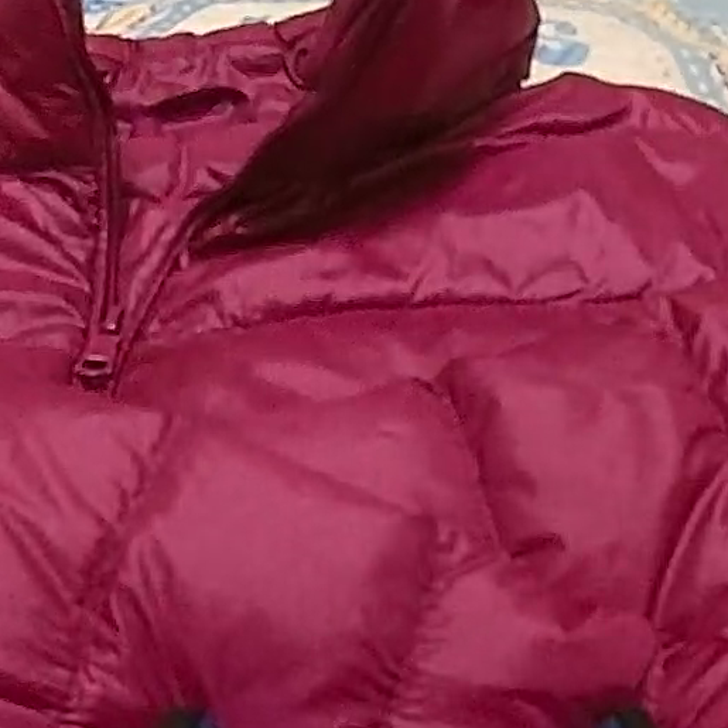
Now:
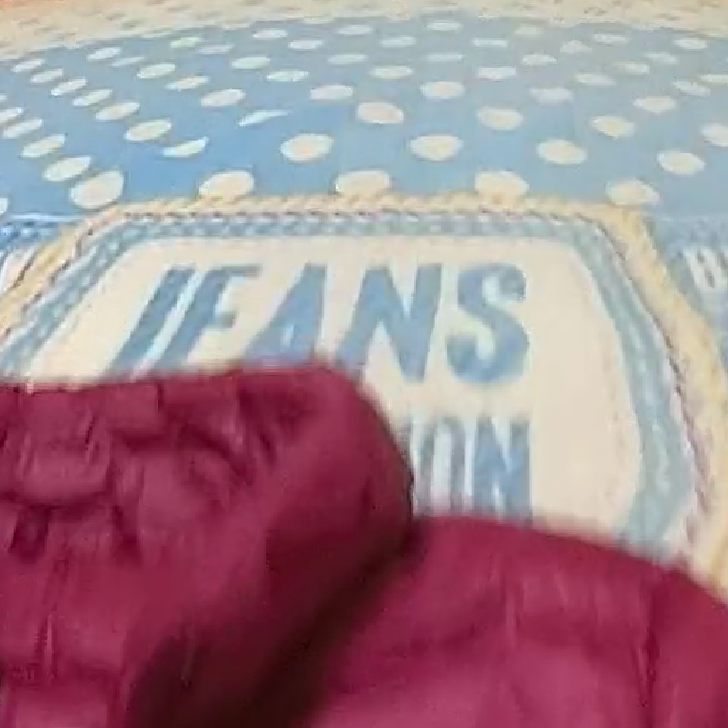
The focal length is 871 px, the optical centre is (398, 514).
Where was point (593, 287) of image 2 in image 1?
[636, 34]
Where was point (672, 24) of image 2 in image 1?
out of view
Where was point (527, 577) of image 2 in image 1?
[645, 99]
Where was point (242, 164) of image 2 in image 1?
out of view
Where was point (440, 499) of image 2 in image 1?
hidden
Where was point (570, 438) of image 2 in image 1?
hidden
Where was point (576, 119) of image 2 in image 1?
out of view
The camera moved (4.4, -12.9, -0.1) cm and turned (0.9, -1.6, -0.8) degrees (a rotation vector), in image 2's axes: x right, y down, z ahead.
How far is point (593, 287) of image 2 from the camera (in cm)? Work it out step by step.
Same point in image 1: (636, 34)
Lens distortion: too large to triangulate
Depth ≈ 37.4 cm
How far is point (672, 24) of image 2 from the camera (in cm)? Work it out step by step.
Same point in image 1: out of view, so can't triangulate
Depth ≈ 68.6 cm
